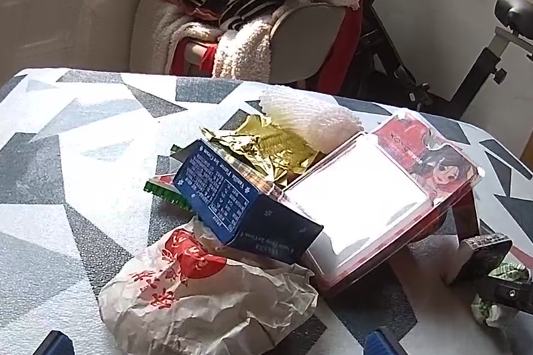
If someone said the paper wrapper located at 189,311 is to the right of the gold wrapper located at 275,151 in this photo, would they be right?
no
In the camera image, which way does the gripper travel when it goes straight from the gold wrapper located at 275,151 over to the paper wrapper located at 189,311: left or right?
left
